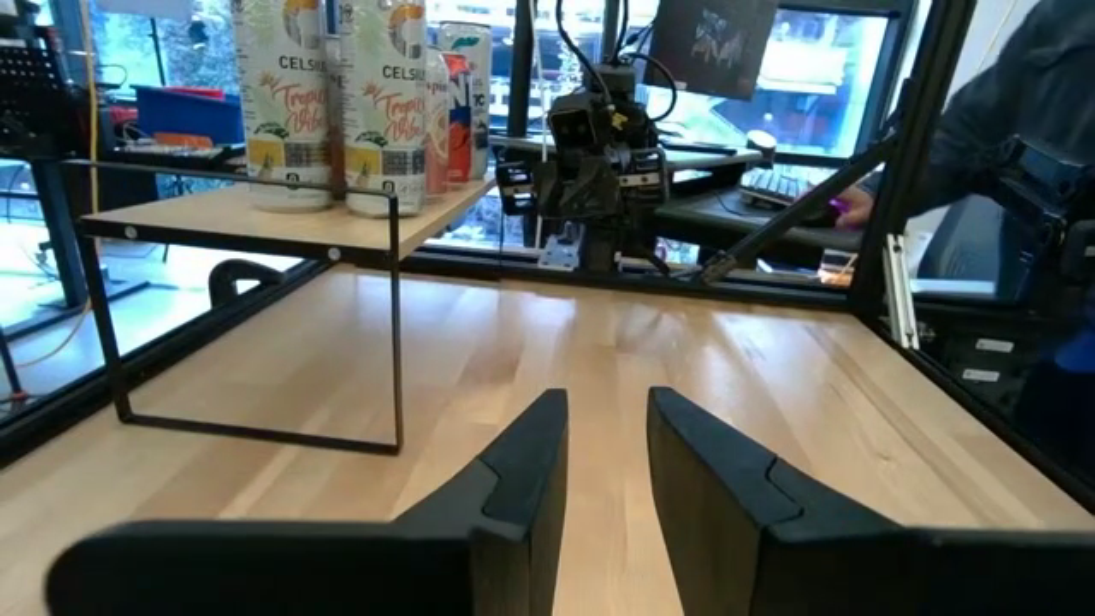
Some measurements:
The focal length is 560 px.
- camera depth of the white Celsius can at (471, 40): 55.5 centimeters.
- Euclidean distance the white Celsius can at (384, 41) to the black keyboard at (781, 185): 96.4 centimeters.
